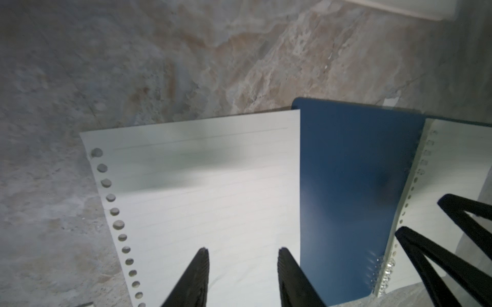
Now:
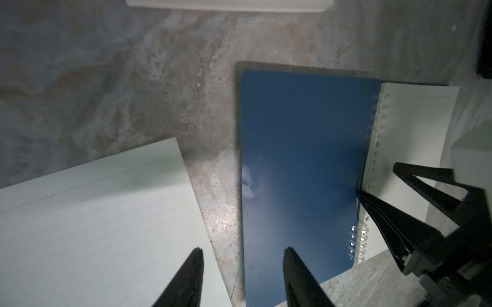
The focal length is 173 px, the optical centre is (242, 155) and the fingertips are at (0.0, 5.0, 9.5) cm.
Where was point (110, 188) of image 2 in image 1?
[239, 143]
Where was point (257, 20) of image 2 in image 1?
[384, 18]
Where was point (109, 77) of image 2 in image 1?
[264, 45]
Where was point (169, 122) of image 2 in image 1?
[295, 96]
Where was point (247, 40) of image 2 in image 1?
[372, 35]
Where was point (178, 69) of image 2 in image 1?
[314, 50]
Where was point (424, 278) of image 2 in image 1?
out of view
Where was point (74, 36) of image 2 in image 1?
[251, 4]
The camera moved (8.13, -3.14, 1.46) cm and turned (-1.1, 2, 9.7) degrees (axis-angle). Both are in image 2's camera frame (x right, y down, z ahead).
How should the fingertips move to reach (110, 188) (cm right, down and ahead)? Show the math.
In image 1: (239, 143)
Lens distortion: small
Without the rotation = (239, 143) rotated by (1.1, -2, -9.7) degrees = (231, 141)
Shift in x = 231 - 110 = 121 px
Pixels from centre = 231 - 242 = -11 px
Depth = (focal length * move right - pixels from centre * move ahead) / shift = (173 * 8.13 - (-11) * 1.46) / 121 = (1406.49 - (-16.06)) / 121 = 1422.55 / 121 = 11.8 cm
Right of the camera ~ -9.1 cm
Down from the camera ~ 2.1 cm
Offset = (right, down, depth) - fingertips = (-9.1, 2.1, 11.8) - (0.0, 5.0, 9.5) = (-9.1, -2.9, 2.3) cm
If I closed now, would that point be between the fingertips? no
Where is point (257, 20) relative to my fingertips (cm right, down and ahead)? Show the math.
In image 1: (384, 18)
Lens distortion: small
Without the rotation = (384, 18) rotated by (1.1, -2, -9.7) degrees = (352, -5)
Shift in x = 352 - 257 = 95 px
Pixels from centre = 352 - 242 = 110 px
Depth = (focal length * move right - pixels from centre * move ahead) / shift = (173 * 8.13 - 110 * 1.46) / 95 = (1406.49 - 160.6) / 95 = 1245.89 / 95 = 13.1 cm
Right of the camera ~ 1.1 cm
Down from the camera ~ -9.7 cm
Offset = (right, down, depth) - fingertips = (1.1, -9.7, 13.1) - (0.0, 5.0, 9.5) = (1.1, -14.7, 3.6) cm
If I closed now, would that point be between the fingertips? no
